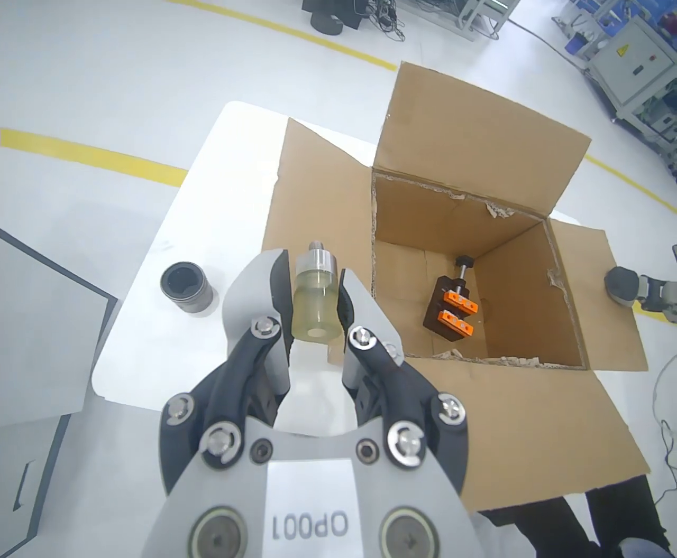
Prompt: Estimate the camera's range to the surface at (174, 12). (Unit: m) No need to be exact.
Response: 1.51 m

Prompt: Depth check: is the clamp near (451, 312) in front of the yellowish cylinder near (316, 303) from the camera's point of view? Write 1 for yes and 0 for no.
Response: 0

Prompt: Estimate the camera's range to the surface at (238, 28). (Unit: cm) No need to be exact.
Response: 159 cm

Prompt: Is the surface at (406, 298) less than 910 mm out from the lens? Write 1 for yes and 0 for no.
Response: 1

